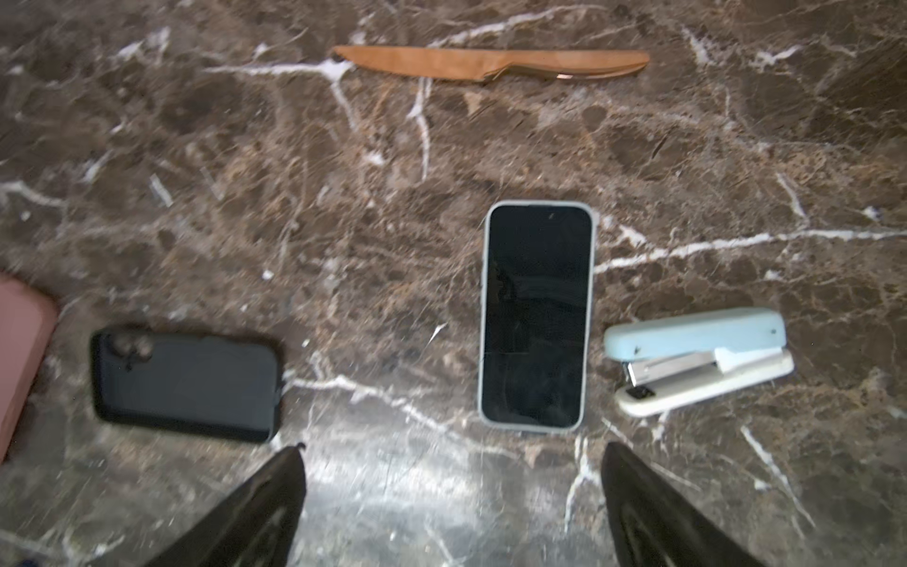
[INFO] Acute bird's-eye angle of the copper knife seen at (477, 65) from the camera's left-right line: 4 degrees
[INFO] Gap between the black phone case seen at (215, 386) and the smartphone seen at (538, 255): 0.154 metres
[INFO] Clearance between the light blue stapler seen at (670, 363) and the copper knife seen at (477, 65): 0.154 metres
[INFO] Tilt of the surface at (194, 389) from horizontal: 1 degree
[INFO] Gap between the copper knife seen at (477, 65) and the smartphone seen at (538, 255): 0.080 metres
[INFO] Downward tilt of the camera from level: 85 degrees
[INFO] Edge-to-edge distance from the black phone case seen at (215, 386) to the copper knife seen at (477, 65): 0.206 metres
